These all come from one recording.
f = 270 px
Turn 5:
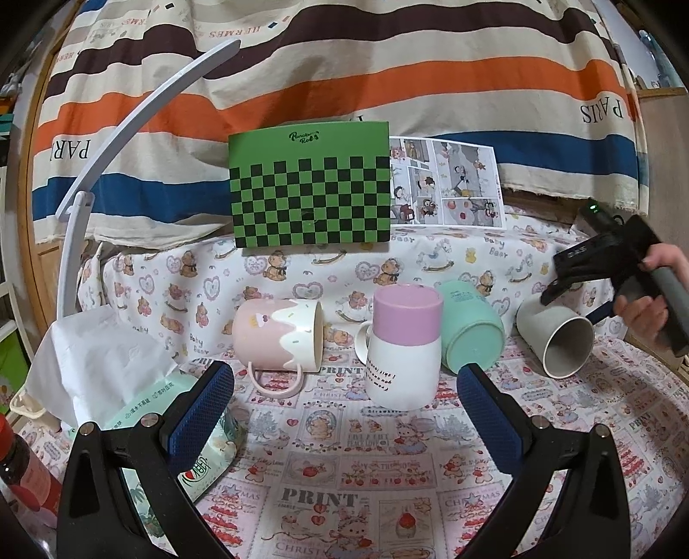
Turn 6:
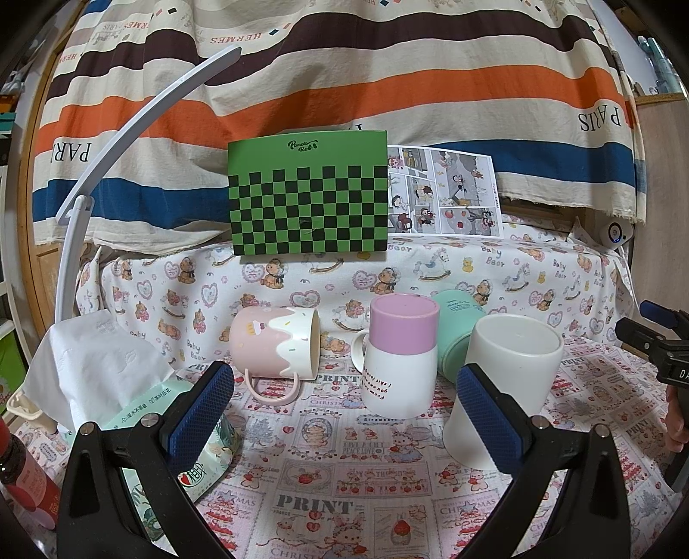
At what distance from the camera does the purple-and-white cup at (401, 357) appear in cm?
Approximately 21.5 centimetres.
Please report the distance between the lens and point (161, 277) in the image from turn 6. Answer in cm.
Approximately 31.3 centimetres.
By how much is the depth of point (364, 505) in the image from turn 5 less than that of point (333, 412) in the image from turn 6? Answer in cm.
10.5 centimetres.
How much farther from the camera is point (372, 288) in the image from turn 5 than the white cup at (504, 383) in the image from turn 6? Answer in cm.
18.0 centimetres.
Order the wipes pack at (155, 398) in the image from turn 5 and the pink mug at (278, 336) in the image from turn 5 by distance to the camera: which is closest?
The wipes pack.
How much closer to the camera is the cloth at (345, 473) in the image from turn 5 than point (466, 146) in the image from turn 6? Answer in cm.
22.7 centimetres.
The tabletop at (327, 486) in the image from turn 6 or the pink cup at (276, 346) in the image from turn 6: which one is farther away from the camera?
The pink cup.
